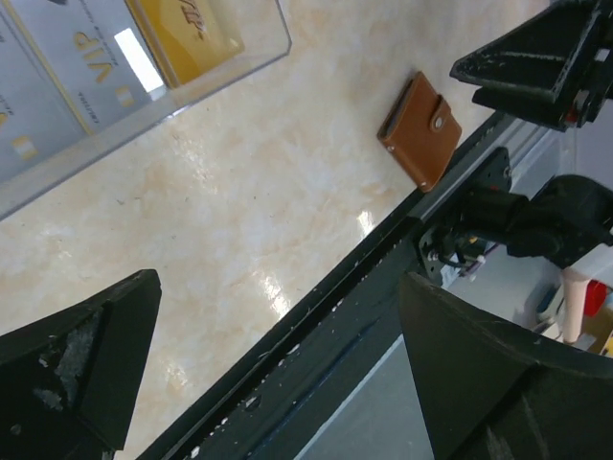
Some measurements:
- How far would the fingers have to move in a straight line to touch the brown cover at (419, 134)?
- 12.6 inches
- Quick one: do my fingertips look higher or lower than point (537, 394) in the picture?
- higher
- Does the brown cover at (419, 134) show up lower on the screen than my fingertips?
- no
